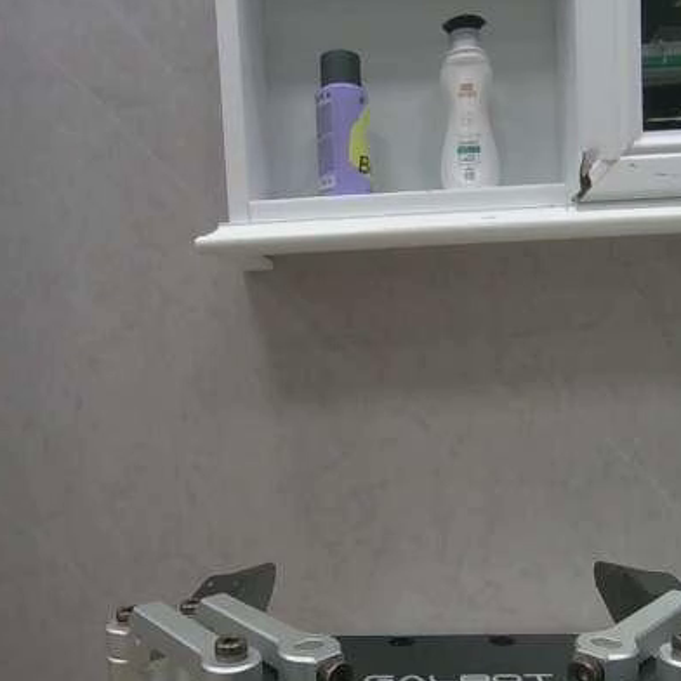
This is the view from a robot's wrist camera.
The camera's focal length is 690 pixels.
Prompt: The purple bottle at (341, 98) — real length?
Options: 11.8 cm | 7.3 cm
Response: 11.8 cm

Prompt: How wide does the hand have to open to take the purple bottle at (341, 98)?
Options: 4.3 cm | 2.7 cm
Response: 4.3 cm

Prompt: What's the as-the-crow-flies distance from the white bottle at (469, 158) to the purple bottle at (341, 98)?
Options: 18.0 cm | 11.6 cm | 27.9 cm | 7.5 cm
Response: 11.6 cm

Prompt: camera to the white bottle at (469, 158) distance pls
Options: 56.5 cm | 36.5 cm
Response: 56.5 cm

